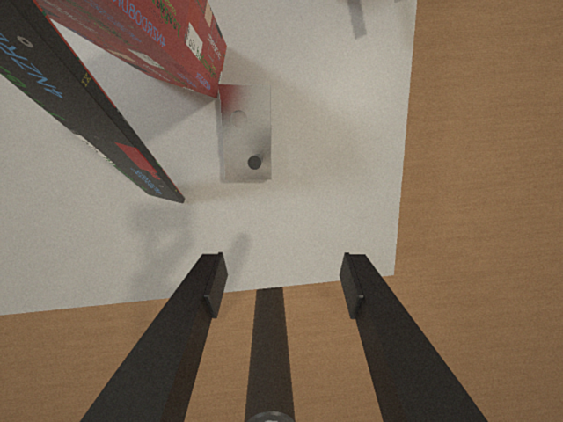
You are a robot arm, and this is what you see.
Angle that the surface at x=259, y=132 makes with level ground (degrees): 0
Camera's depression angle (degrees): 73
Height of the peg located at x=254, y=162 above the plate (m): 0.050
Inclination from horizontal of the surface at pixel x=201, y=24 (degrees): 90
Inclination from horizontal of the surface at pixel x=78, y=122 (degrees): 58
